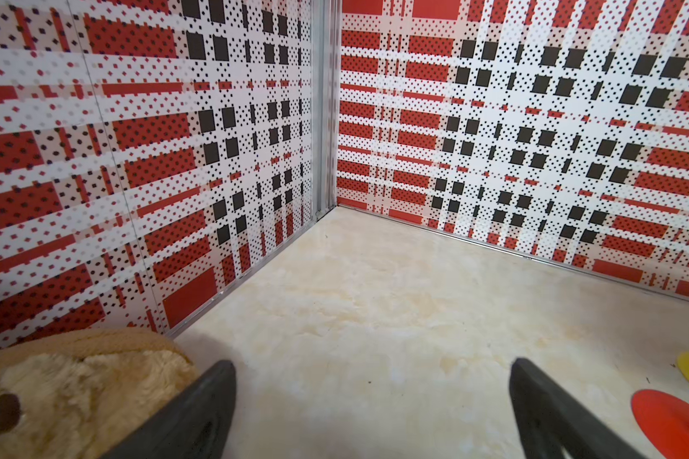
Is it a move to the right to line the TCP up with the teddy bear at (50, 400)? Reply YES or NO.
NO
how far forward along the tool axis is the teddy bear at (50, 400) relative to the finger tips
Around 1.2 centimeters
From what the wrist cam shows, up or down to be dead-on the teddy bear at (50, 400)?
Down
